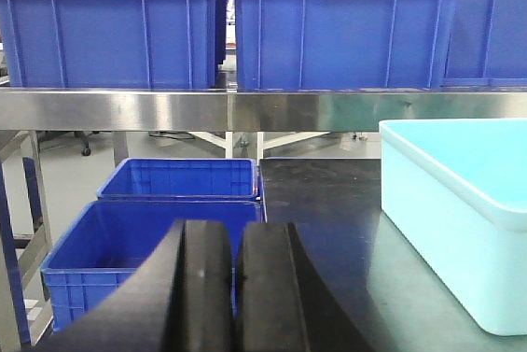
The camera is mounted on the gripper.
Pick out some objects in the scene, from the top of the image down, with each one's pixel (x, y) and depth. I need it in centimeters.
1. blue plastic crate: [236, 179]; 142.9 cm
2. blue plastic crate: [106, 244]; 117.0 cm

